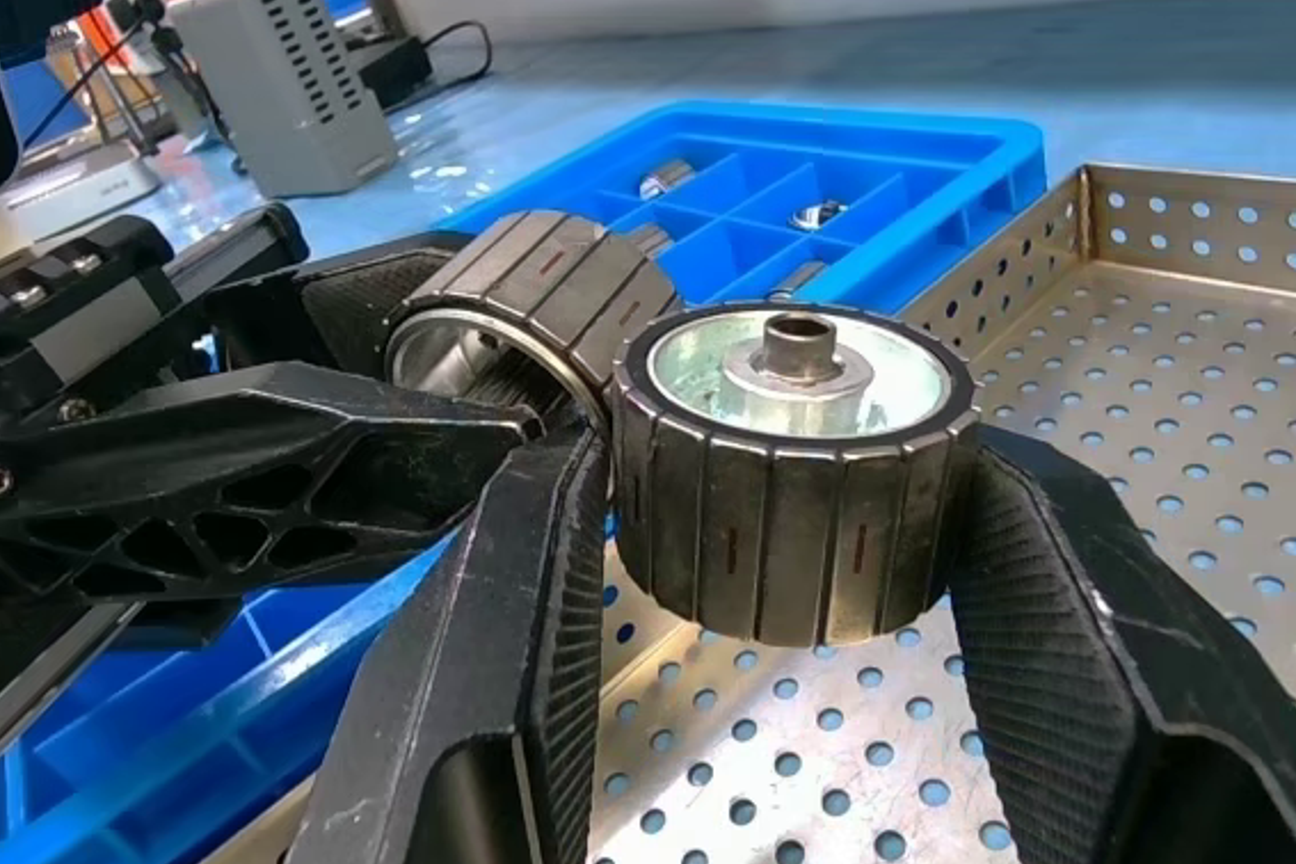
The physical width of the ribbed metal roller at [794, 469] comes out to 0.033 m.
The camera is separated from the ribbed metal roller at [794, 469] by 0.076 m.
